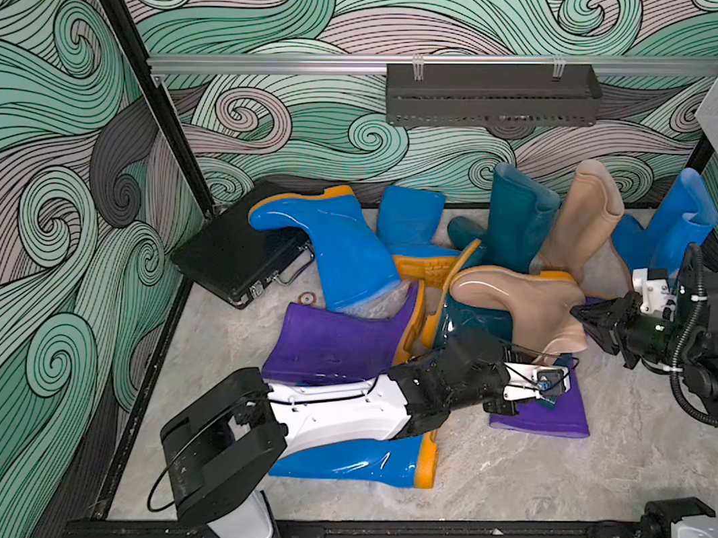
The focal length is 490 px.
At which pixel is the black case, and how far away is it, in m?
(239, 260), 1.081 m
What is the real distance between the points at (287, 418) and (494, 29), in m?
0.795
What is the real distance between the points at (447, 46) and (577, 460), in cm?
80.2
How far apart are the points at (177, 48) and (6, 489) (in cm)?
78.5
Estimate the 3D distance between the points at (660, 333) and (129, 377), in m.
0.937
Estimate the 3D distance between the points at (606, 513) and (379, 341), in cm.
47.9
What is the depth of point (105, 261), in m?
0.882
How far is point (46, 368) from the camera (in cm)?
74.6
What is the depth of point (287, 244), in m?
1.081
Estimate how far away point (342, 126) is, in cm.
111.3
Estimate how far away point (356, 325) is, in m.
1.008
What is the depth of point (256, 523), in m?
0.592
